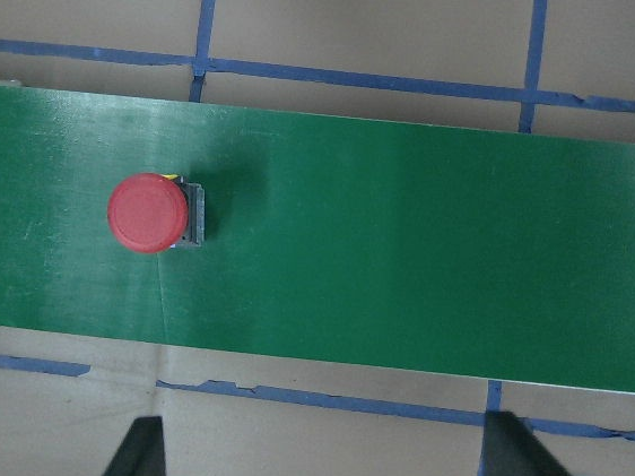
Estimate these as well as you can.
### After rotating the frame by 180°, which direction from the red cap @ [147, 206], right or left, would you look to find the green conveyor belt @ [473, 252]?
left

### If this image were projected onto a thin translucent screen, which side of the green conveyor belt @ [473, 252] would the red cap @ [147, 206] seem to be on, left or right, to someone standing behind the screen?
right

